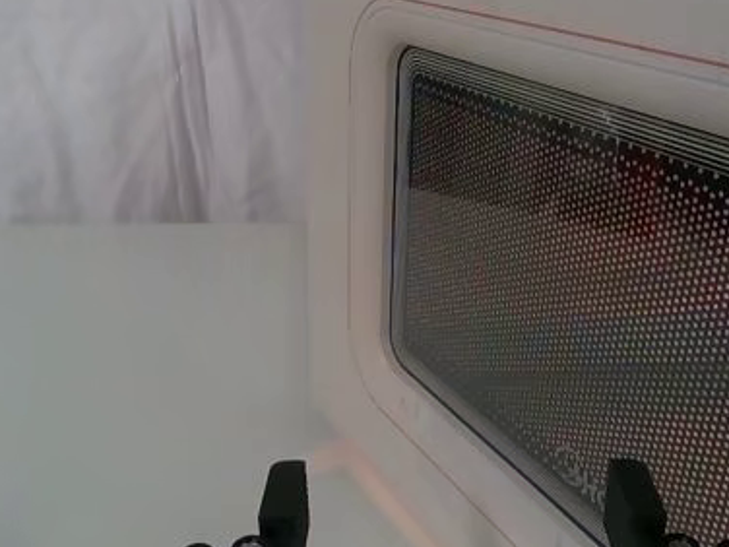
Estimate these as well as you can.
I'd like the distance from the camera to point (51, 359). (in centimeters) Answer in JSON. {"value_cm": 45.2}
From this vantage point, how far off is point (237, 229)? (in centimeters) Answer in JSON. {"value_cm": 62.2}
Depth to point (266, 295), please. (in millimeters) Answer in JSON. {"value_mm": 517}
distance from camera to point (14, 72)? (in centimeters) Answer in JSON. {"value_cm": 63.7}
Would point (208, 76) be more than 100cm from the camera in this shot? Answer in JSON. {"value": false}
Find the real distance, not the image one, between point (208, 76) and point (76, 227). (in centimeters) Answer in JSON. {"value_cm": 16.3}
